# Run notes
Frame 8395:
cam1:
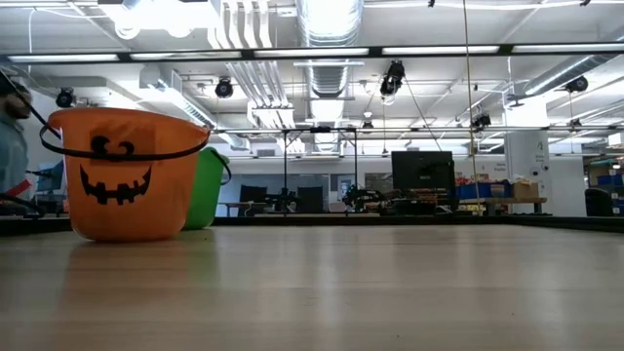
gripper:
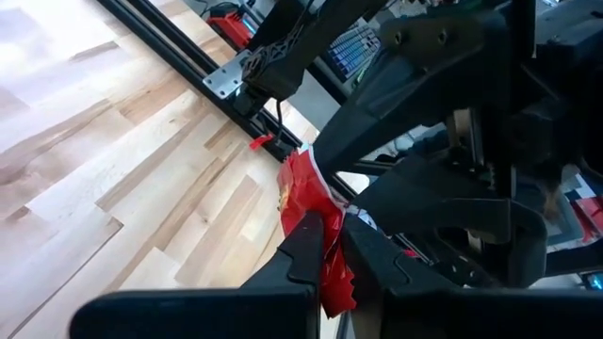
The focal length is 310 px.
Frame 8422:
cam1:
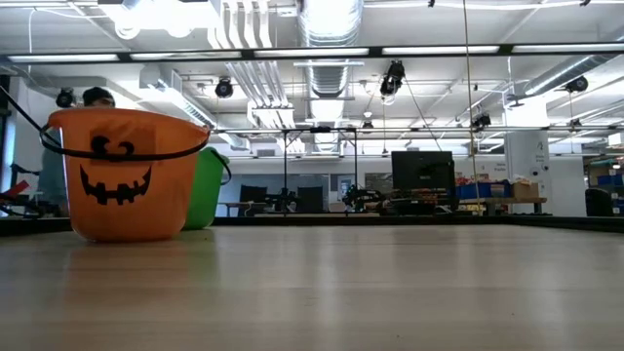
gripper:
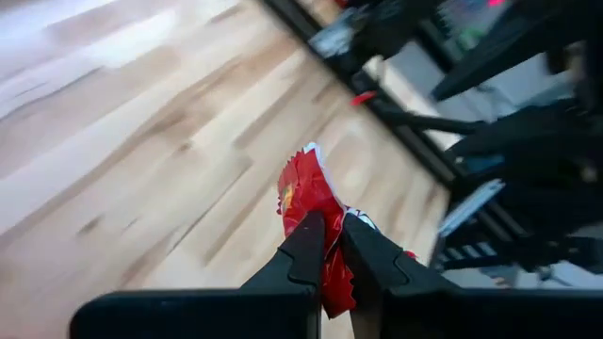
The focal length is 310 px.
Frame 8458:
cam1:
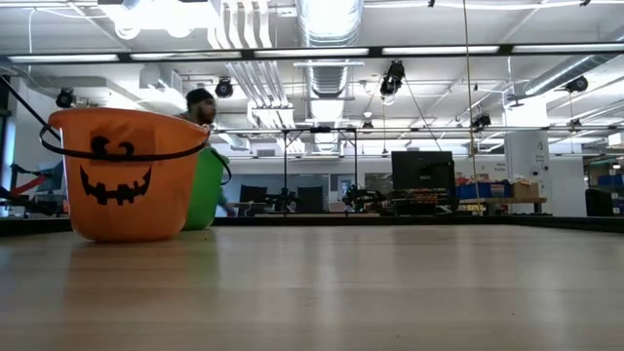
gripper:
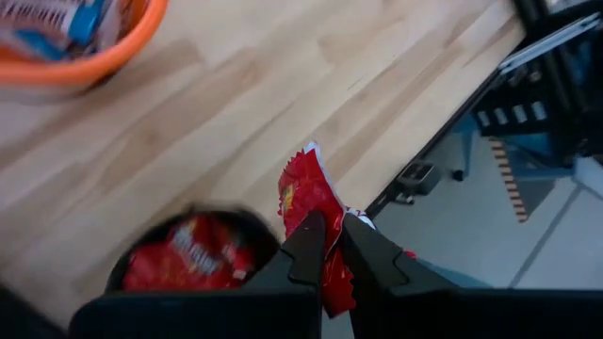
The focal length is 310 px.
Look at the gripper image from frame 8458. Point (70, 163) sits 29.5 cm from the camera.
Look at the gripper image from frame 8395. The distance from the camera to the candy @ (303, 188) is 10.9 cm.
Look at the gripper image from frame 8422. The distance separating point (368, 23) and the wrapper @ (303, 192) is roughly 50.4 cm.
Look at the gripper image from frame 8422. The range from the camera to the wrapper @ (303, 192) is 11.3 cm.
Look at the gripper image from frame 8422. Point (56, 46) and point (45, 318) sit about 31.8 cm from each other.
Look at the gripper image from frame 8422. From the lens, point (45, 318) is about 29.0 cm away.
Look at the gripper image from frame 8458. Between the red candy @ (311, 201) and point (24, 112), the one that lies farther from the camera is point (24, 112).
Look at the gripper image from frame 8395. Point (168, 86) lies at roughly 52.4 cm from the camera.
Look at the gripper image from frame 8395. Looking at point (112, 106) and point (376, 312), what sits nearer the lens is point (376, 312).
